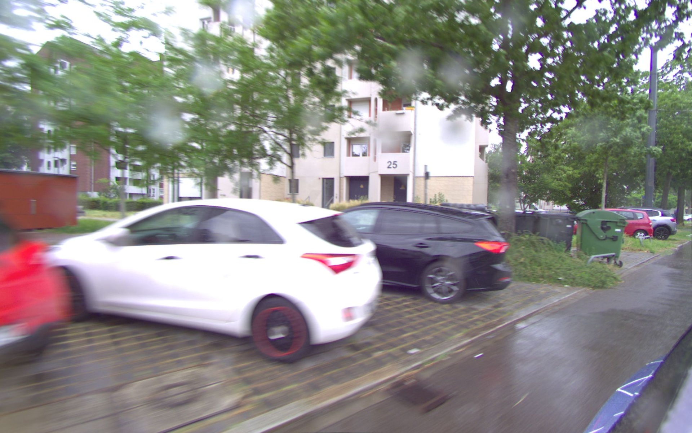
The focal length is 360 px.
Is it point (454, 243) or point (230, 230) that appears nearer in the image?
point (230, 230)

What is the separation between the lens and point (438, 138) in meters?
23.9

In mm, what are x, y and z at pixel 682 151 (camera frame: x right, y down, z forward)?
(21194, -3617, 22218)

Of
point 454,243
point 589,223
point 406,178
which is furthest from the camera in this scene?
point 406,178

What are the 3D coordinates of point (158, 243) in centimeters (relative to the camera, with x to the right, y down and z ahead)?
(-195, 32, 381)

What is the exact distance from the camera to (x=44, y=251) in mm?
2958

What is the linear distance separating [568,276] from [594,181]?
105ft

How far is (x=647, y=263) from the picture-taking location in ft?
33.7

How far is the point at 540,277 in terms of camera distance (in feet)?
23.7

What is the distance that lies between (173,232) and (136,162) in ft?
32.7

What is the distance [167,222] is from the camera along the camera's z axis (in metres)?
3.82

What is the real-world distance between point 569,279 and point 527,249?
3.37ft

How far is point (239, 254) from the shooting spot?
3.50 meters

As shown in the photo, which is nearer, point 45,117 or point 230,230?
point 230,230

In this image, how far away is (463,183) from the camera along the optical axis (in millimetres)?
23469

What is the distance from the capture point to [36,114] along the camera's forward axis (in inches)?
296

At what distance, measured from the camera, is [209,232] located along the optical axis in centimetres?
377

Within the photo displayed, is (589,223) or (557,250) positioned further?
(589,223)

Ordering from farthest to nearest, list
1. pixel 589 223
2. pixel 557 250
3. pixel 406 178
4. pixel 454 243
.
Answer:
pixel 406 178 > pixel 589 223 > pixel 557 250 > pixel 454 243

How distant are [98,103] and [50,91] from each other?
3.45 feet

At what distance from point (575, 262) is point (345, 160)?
61.1ft

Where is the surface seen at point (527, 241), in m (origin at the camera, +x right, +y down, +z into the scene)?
(4.49, 0.68, 8.66)

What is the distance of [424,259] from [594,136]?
44.4 feet
